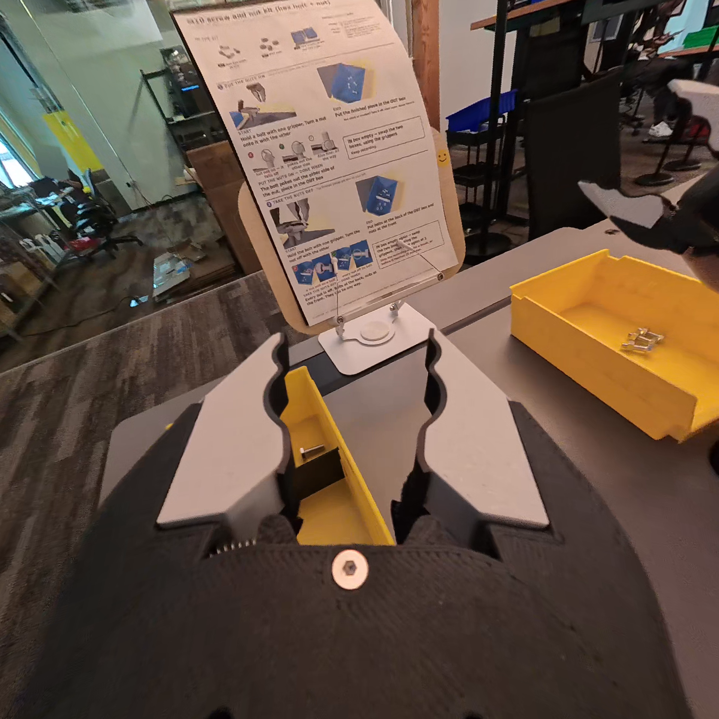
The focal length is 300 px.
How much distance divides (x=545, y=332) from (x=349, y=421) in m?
0.351

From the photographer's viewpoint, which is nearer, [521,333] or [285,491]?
[285,491]

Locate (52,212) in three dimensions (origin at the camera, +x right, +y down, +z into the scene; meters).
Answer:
(-4.236, -2.034, 4.164)

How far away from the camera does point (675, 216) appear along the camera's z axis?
265 mm

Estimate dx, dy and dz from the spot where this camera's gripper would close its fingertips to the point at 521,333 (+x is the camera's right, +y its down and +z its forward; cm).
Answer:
(29.5, -3.4, 39.4)

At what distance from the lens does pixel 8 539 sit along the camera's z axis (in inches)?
50.72

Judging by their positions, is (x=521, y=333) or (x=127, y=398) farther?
(x=127, y=398)

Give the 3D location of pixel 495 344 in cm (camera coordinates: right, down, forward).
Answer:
(25.8, -2.9, 57.1)

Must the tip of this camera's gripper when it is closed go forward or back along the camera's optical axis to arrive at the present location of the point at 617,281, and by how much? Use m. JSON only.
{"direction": "forward", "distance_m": 0.394}

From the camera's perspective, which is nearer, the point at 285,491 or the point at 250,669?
the point at 250,669

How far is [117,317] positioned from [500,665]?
3.426 m

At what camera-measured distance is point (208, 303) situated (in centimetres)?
251.5

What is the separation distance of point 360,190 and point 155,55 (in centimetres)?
677.7

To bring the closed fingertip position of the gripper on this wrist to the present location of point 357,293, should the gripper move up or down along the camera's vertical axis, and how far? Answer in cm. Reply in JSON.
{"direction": "up", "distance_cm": 9.1}

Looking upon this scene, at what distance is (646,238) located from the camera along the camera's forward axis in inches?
11.27

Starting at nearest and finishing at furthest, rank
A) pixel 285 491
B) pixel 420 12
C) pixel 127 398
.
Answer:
pixel 285 491, pixel 127 398, pixel 420 12

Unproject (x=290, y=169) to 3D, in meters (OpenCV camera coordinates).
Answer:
(-0.094, -0.257, 0.409)

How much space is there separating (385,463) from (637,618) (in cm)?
40.7

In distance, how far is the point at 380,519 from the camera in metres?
0.286

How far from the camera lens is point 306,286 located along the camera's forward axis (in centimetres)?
45.7

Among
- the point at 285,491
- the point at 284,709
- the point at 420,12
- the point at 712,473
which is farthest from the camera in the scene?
the point at 420,12

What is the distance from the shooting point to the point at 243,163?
15.38 inches

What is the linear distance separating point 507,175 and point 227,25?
8.360ft

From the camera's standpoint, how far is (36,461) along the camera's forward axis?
1.584m

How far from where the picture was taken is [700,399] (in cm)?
42.1

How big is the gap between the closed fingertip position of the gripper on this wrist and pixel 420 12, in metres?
3.241

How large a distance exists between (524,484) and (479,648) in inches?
1.36
